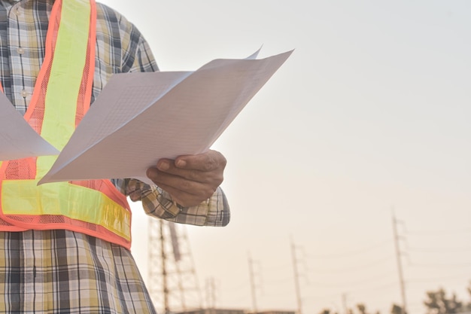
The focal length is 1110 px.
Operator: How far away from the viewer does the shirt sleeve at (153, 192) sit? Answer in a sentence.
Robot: That's 1.72m.
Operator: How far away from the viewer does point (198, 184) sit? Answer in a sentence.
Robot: That's 1.57m.
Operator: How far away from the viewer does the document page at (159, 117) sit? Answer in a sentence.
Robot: That's 1.38m.
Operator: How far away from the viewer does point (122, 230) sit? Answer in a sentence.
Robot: That's 1.64m.
